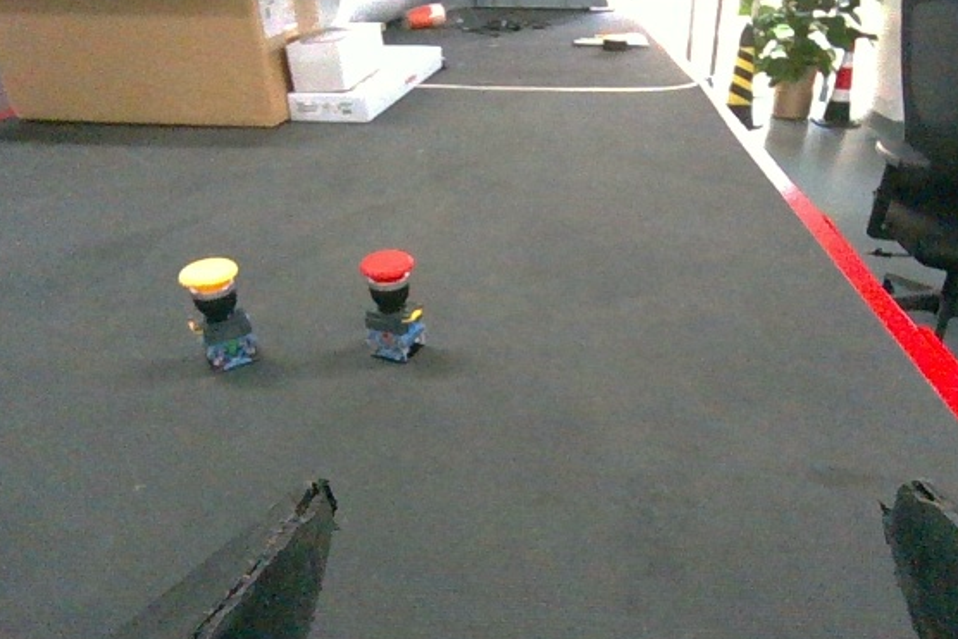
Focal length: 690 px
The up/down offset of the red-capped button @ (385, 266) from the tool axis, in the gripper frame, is 12.9 centimetres down.
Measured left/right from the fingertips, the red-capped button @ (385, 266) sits 13.0 centimetres left.
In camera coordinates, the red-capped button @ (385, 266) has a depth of 49.9 centimetres.
